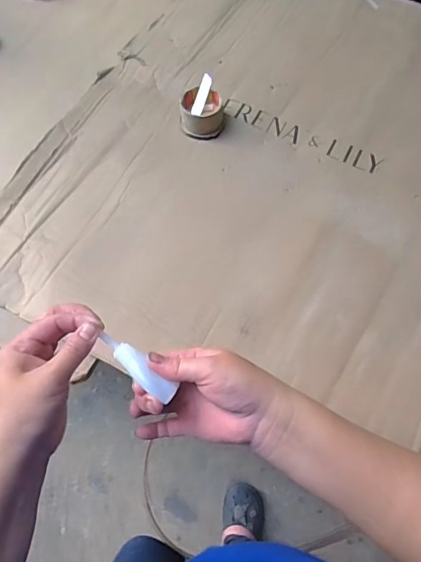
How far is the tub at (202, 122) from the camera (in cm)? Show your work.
Edge pixels: (197, 86), (197, 139)
True span ≈ 10.4 cm
Span in the image = 139 - 86 = 53 px
Focal length ≈ 420 px
Depth = focal length * true span / span in the image = 420 * 10.4 / 53 = 82.4 cm
